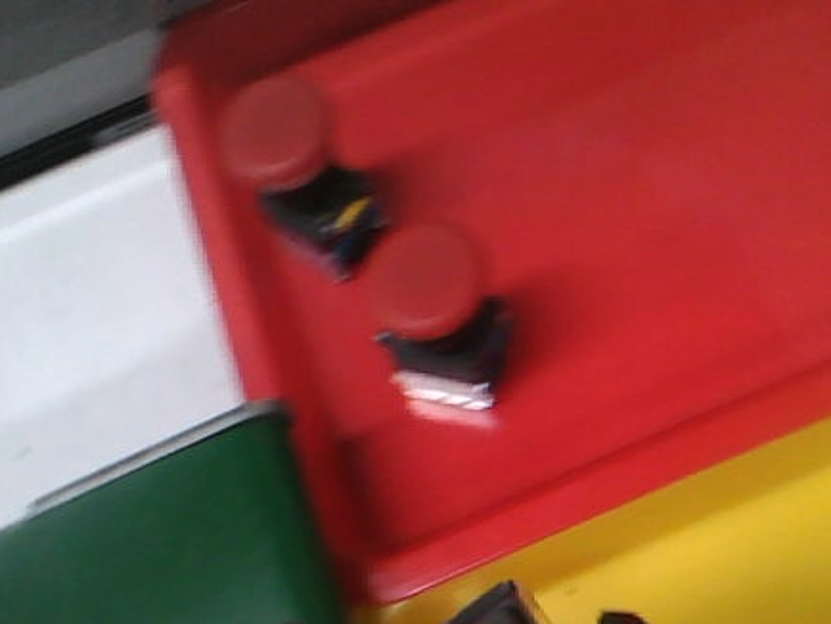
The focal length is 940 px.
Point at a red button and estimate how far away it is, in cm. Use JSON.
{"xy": [274, 123], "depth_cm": 30.9}
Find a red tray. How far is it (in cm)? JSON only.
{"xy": [751, 215], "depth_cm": 35.5}
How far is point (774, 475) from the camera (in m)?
0.32
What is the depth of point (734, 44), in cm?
37.5
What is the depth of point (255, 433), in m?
0.28
